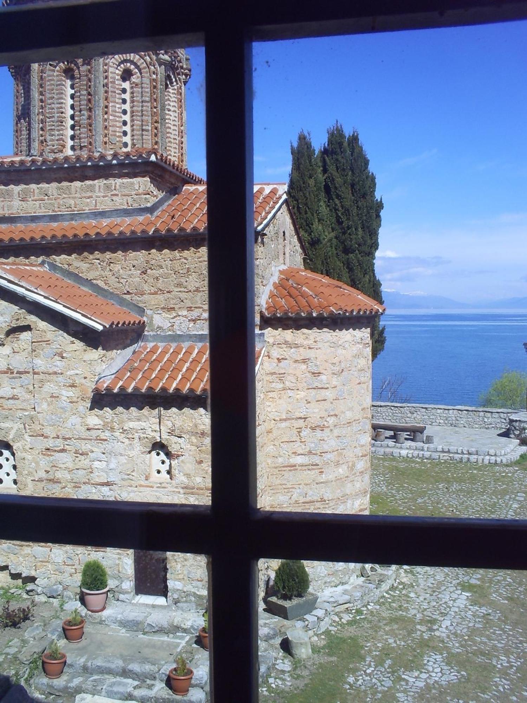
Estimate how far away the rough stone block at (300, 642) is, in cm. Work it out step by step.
Edges: (299, 628), (299, 659)
Real size ≈ 27.8 cm
Size in pixels = 659 − 628 = 31 px
Focal length ≈ 610 px
Distance from the camera = focal length × real size ÷ size in pixels = 610 × 27.8 ÷ 31 = 547.0 cm
